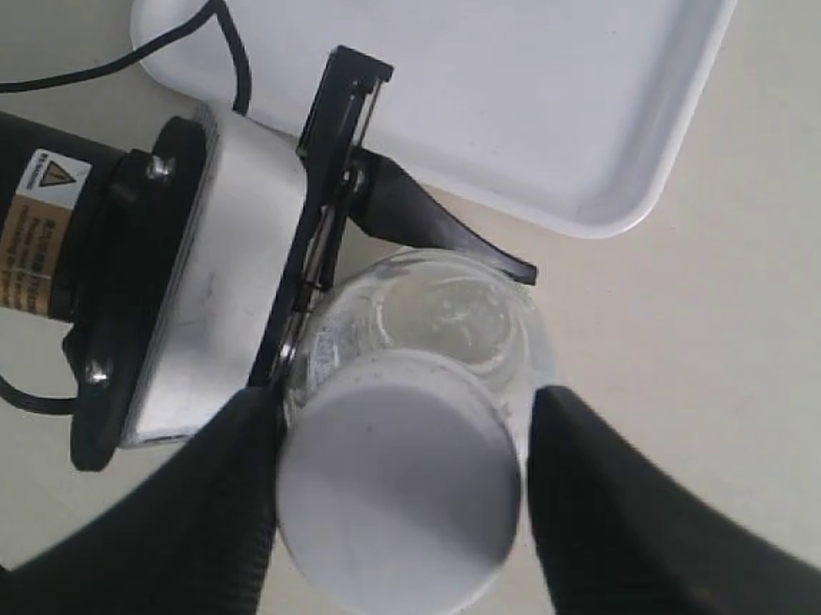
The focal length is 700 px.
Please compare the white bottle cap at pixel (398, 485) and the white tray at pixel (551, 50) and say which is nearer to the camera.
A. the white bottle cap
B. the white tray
A
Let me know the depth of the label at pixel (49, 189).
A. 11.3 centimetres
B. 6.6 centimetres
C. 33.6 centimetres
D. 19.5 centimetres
D
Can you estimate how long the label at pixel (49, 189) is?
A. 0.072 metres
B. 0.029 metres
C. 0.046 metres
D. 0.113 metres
C
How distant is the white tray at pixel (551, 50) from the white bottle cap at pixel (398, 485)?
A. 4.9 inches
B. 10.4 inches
B
